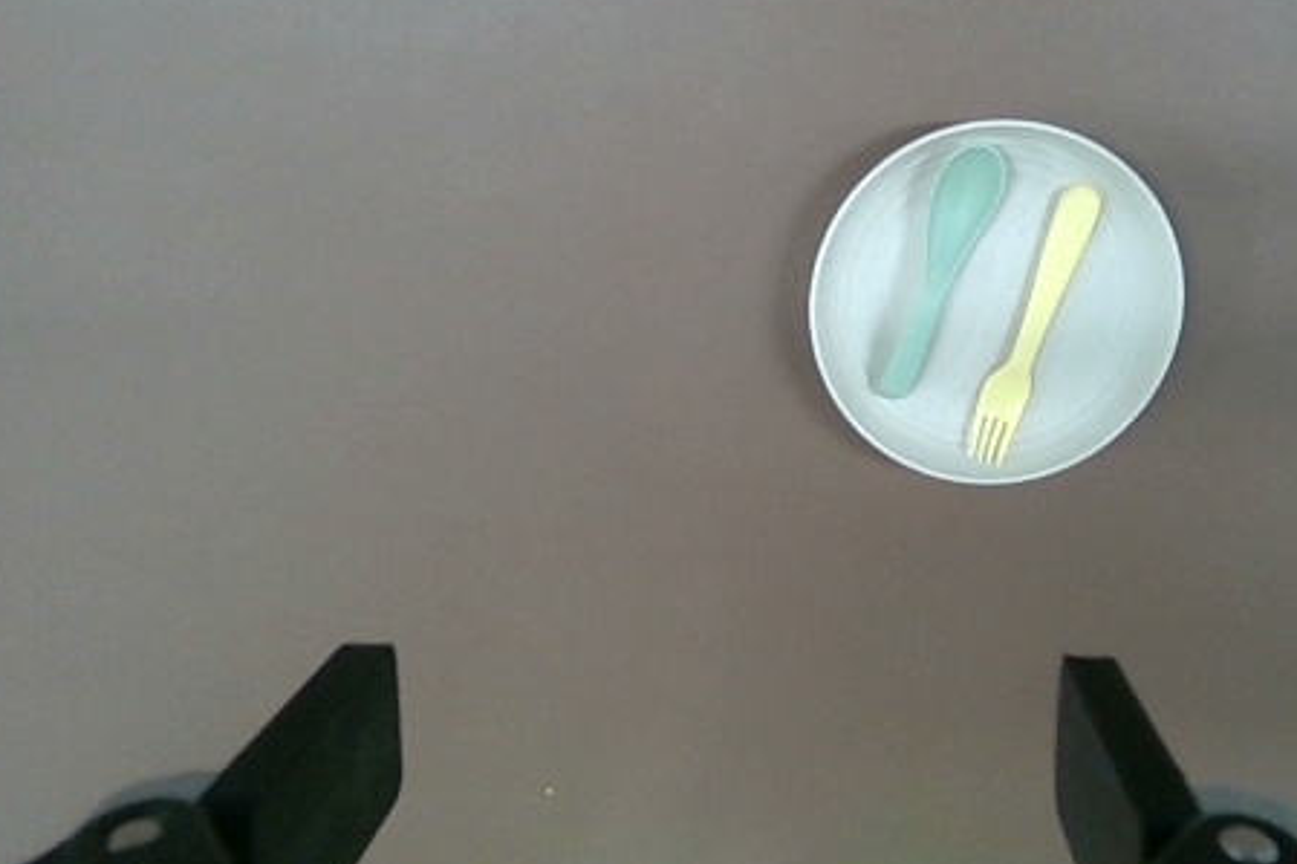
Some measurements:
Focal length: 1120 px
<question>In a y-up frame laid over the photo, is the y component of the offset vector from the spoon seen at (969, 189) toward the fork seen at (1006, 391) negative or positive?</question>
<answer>negative</answer>
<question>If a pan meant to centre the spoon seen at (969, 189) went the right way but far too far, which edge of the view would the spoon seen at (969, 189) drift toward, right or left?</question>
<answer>left</answer>
